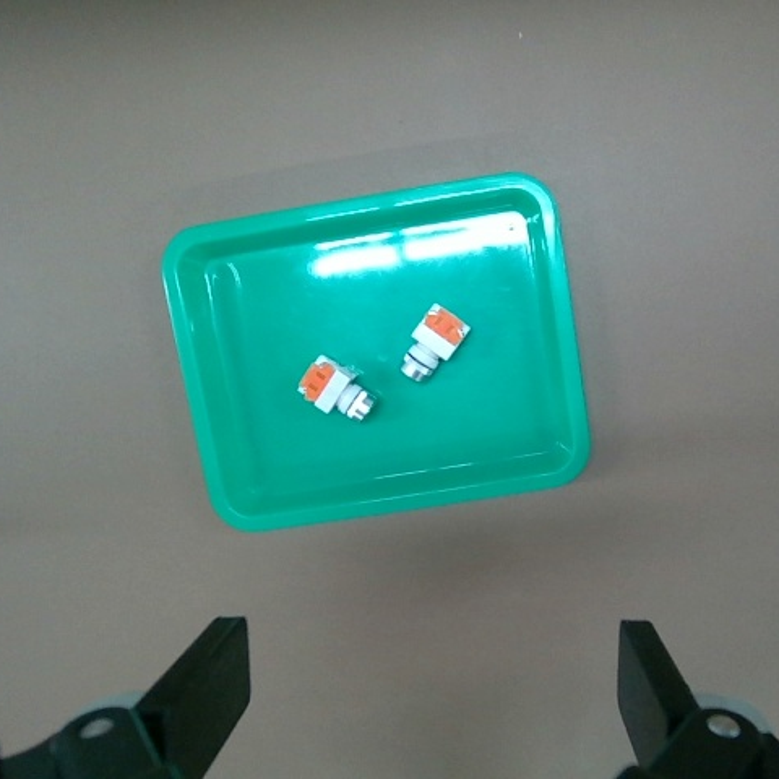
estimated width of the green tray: 33.0 cm
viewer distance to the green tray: 54.6 cm
